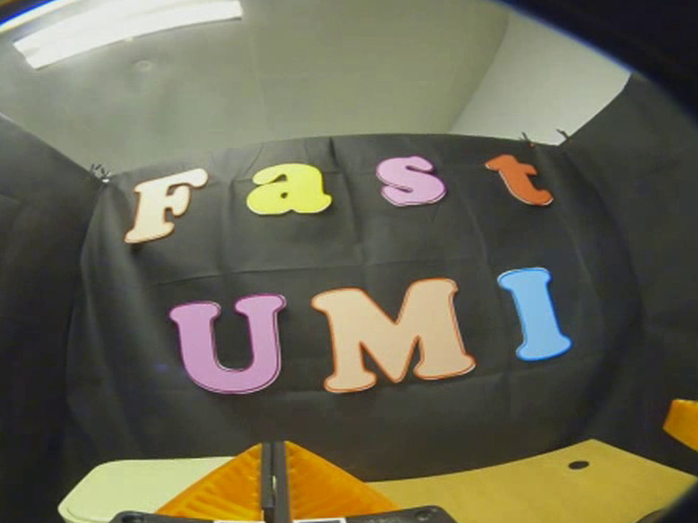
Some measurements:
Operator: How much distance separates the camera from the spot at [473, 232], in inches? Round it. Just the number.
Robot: 32
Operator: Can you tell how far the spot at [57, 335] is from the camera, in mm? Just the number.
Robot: 625
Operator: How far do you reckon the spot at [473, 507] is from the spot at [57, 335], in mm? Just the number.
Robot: 1177
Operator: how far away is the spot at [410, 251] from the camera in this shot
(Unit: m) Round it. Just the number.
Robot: 0.79
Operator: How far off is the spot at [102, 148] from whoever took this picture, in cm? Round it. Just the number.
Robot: 167
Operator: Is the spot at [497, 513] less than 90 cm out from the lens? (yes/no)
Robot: yes
